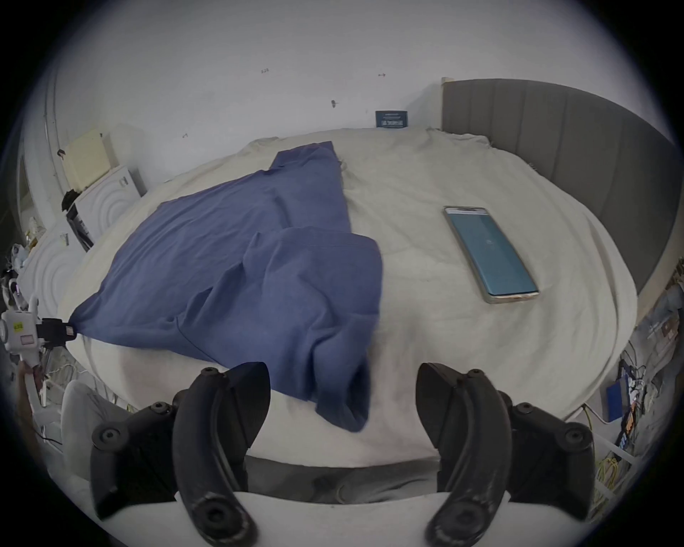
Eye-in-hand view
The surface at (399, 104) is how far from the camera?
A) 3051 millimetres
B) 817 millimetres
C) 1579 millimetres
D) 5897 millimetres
B
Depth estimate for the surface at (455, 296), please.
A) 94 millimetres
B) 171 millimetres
B
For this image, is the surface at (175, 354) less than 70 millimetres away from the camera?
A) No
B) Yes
A
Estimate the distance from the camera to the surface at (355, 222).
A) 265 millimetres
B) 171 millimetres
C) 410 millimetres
A
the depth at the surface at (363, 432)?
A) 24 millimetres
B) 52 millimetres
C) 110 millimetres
C
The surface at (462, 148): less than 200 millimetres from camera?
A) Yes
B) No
B
